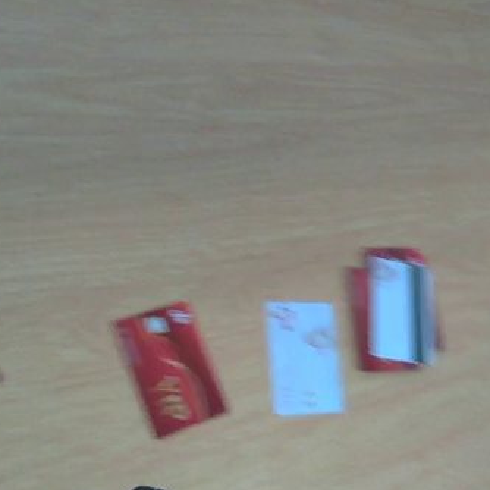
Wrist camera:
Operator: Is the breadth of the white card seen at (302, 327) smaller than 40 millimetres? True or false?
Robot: false
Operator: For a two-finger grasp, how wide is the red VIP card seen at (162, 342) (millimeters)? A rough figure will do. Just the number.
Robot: 52
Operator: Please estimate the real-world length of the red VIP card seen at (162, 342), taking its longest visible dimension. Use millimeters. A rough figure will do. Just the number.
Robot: 81
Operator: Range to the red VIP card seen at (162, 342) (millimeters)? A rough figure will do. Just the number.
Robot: 393
